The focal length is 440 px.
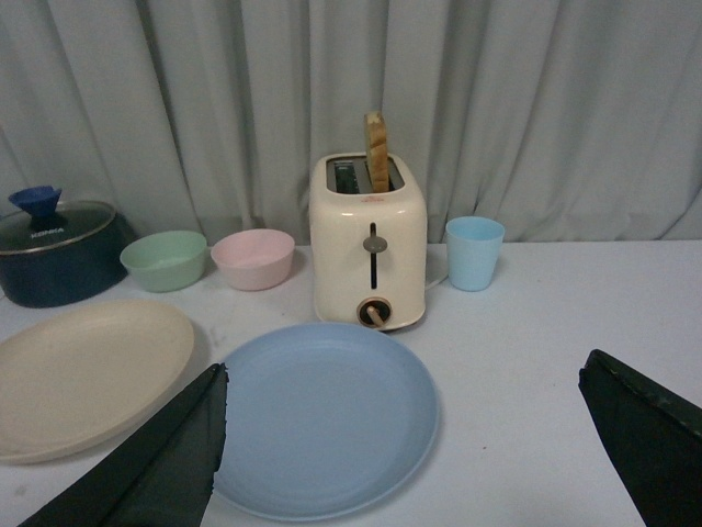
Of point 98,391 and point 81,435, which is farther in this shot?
point 98,391

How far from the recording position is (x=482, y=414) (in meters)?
0.414

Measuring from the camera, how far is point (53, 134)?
23.89 inches

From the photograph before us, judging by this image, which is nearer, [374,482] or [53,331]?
[374,482]

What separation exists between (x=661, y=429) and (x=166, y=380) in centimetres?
43.9

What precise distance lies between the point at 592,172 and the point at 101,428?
68.4 centimetres

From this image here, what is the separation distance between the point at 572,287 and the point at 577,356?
0.151 metres

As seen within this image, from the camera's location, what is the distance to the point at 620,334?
513 mm

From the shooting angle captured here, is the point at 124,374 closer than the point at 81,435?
No

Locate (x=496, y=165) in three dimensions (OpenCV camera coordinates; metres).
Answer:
(0.207, -0.148, 0.623)

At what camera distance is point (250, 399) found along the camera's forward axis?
43.2 centimetres

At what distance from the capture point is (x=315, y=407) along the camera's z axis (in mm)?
423

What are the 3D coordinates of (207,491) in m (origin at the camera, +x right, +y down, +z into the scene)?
(-0.029, 0.045, 0.088)

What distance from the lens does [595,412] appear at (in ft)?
0.315

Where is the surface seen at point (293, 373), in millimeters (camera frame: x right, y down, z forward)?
(-62, 111, 463)

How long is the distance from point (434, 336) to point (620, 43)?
431mm

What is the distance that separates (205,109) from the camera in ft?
1.938

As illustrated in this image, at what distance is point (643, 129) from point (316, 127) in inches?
17.70

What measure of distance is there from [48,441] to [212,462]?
403 millimetres

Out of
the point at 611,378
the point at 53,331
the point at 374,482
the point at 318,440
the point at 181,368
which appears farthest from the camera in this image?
the point at 53,331

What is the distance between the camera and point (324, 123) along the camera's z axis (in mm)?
596

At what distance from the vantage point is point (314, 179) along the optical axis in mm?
528

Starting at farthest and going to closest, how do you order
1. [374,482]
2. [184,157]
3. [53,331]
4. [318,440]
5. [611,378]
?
1. [184,157]
2. [53,331]
3. [318,440]
4. [374,482]
5. [611,378]
